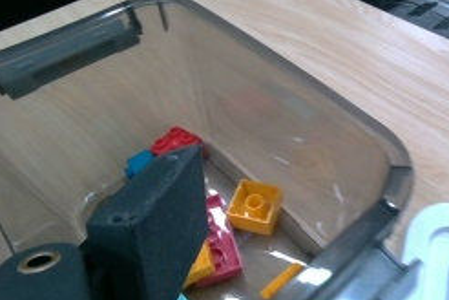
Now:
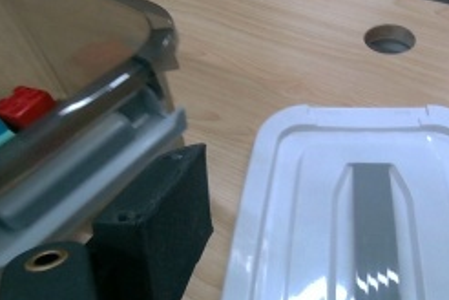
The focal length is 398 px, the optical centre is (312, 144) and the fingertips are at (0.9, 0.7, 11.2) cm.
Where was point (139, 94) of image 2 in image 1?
[373, 246]
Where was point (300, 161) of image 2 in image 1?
out of view
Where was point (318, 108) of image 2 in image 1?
out of view
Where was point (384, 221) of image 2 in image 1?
out of view
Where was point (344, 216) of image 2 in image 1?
out of view
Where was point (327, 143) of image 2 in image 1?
out of view
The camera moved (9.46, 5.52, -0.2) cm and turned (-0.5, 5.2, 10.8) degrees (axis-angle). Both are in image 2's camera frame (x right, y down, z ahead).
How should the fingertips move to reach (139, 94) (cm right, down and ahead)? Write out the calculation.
Same point in image 1: (373, 246)
Lens distortion: small
Without the rotation = (373, 246) rotated by (0.5, -5.2, -10.8) degrees = (354, 231)
Parallax in x = 354 - 139 = 215 px
Pixels from centre = 354 - 312 = 42 px
Depth = (focal length · move right - pixels from centre · move ahead) / parallax = (398 · 9.46 - 42 · (-0.2)) / 215 = (3765.08 - (-8.4)) / 215 = 3773.48 / 215 = 17.6 cm
Right of the camera = (x - centre x) · depth / focal length = (139 - 312) · 17.6 / 398 = -7.7 cm
Down from the camera = (y - centre y) · depth / focal length = (94 - 144) · 17.6 / 398 = -2.2 cm
From the fingertips = (right, down, depth) - fingertips = (-7.7, -2.2, 17.6) - (0.9, 0.7, 11.2) = (-8.6, -2.9, 6.4) cm
Between the fingers? no
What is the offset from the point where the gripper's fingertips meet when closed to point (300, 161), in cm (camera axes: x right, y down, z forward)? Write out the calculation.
Same point in image 1: out of view, so can't triangulate
Depth by eye ≈ 28.4 cm
Right of the camera = (x - centre x) · depth / focal length = (300 - 312) · 28.4 / 398 = -0.9 cm
Down from the camera = (y - centre y) · depth / focal length = (161 - 144) · 28.4 / 398 = 1.2 cm
From the fingertips = (right, down, depth) - fingertips = (-0.9, 1.2, 28.4) - (0.9, 0.7, 11.2) = (-1.8, 0.5, 17.2) cm
Between the fingers? no
